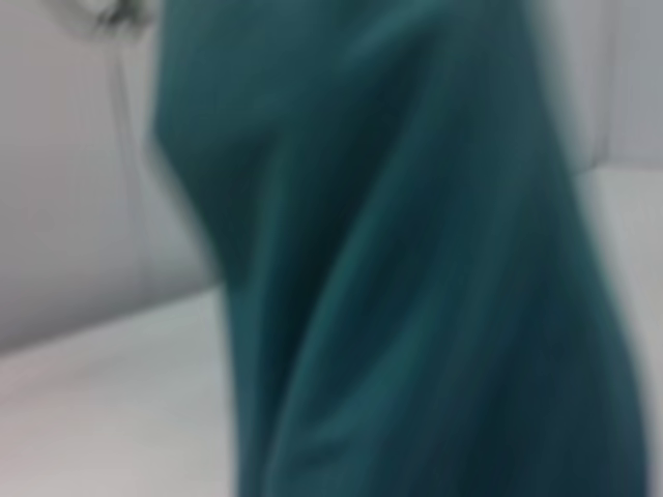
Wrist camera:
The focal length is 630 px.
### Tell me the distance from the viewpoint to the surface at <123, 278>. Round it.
Around 67 centimeters.

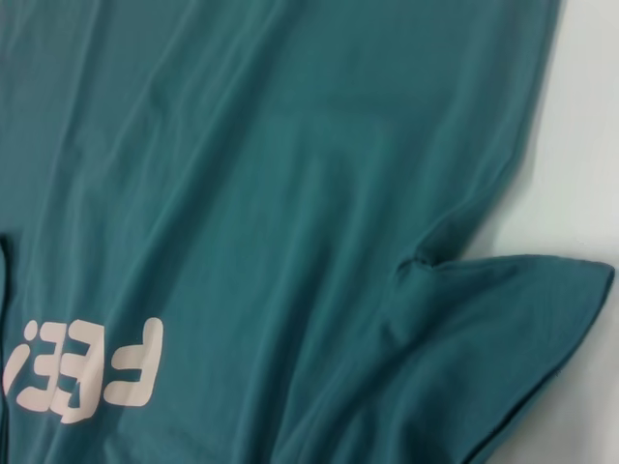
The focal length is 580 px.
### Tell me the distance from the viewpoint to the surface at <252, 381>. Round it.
Around 27 centimeters.

